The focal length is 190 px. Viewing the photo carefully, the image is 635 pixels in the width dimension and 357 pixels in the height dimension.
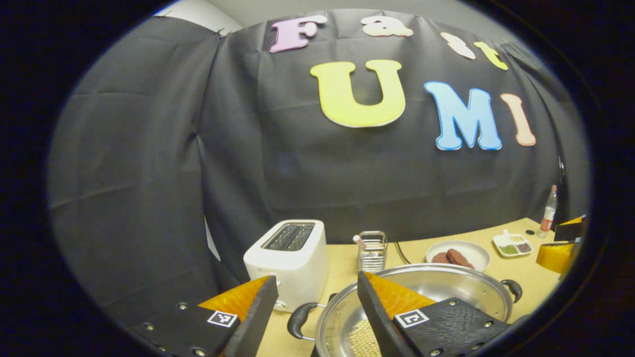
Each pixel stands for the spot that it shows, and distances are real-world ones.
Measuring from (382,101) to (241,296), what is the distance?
703mm

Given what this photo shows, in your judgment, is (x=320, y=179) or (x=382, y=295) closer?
(x=382, y=295)

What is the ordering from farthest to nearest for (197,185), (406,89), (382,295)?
(197,185), (406,89), (382,295)

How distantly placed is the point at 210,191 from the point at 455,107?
1103 mm

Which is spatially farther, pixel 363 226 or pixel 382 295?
pixel 363 226

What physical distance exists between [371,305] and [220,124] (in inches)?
32.27

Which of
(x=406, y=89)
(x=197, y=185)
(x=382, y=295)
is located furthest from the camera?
(x=197, y=185)

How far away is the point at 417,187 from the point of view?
23.44 inches

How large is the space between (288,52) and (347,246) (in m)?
0.967

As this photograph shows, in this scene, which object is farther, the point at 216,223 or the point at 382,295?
the point at 216,223

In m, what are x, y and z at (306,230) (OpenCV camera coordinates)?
(-0.026, 0.142, 0.422)

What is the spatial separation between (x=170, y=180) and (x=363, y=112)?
0.772 meters

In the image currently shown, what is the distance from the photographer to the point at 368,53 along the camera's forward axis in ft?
1.888

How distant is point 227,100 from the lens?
0.661 m

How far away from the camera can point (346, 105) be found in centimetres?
60.6

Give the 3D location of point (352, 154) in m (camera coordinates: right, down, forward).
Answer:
(0.122, -0.095, 0.618)

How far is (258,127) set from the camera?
2.179 ft

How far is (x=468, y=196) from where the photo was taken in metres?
0.559

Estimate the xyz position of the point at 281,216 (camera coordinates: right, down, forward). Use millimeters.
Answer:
(-141, 169, 688)

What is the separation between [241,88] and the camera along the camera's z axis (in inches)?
26.32

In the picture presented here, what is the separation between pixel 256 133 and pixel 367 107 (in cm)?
42.8

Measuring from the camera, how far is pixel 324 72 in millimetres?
611

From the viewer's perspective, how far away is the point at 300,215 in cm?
67.6
